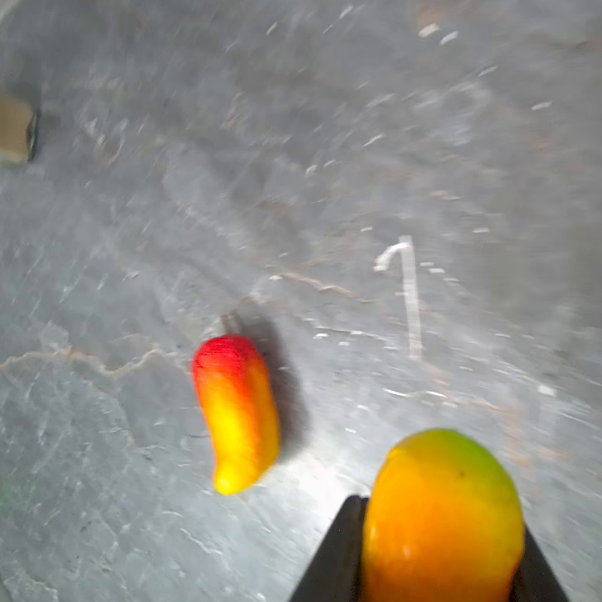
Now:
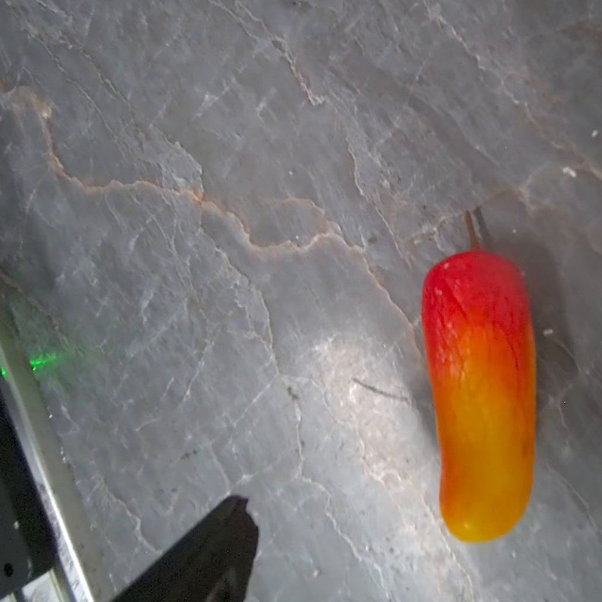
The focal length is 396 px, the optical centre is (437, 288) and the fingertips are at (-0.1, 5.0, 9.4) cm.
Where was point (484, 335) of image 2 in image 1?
[220, 379]
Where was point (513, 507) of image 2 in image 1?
[258, 468]
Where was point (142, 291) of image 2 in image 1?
[38, 425]
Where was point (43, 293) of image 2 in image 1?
out of view
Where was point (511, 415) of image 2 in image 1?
[242, 416]
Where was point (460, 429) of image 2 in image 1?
[218, 434]
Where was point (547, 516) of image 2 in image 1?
[306, 475]
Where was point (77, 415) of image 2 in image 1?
[0, 530]
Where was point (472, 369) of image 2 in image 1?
[216, 399]
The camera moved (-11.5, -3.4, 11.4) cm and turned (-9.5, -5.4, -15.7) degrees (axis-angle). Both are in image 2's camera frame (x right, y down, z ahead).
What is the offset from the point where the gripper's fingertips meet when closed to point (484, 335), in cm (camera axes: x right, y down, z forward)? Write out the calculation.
Match in image 1: (220, 379)
Lens distortion: small
With the camera's turn undone = (220, 379) rotated by (9.5, 5.4, 15.7) degrees = (261, 257)
Shift in x = 261 - 484 = -223 px
Pixels from centre = 261 - 437 = -176 px
Depth = (focal length * move right - pixels from centre * move ahead) / shift = (396 * (-11.5) - (-176) * 11.4) / (-223) = (-4554 - (-2006.4)) / (-223) = -2547.6 / (-223) = 11.4 cm
Right of the camera = (x - centre x) * depth / focal length = (484 - 437) * 11.4 / 396 = 1.4 cm
Down from the camera = (y - centre y) * depth / focal length = (335 - 288) * 11.4 / 396 = 1.4 cm
Offset = (right, down, depth) - fingertips = (1.4, 1.4, 11.4) - (-0.1, 5.0, 9.4) = (1.5, -3.6, 2.0) cm
Would the fingertips close on that exact spot? no
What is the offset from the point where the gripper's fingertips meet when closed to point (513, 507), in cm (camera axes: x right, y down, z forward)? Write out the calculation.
Match in image 1: (258, 468)
Lens distortion: small
With the camera's turn undone = (258, 468) rotated by (9.5, 5.4, 15.7) degrees = (279, 345)
Shift in x = 279 - 513 = -234 px
Pixels from centre = 279 - 437 = -158 px
Depth = (focal length * move right - pixels from centre * move ahead) / shift = (396 * (-11.5) - (-158) * 11.4) / (-234) = (-4554 - (-1801.2)) / (-234) = -2752.8 / (-234) = 11.8 cm
Right of the camera ~ 2.3 cm
Down from the camera ~ 6.1 cm
Offset = (right, down, depth) - fingertips = (2.3, 6.1, 11.8) - (-0.1, 5.0, 9.4) = (2.4, 1.1, 2.4) cm
Would the fingertips close on that exact spot? no
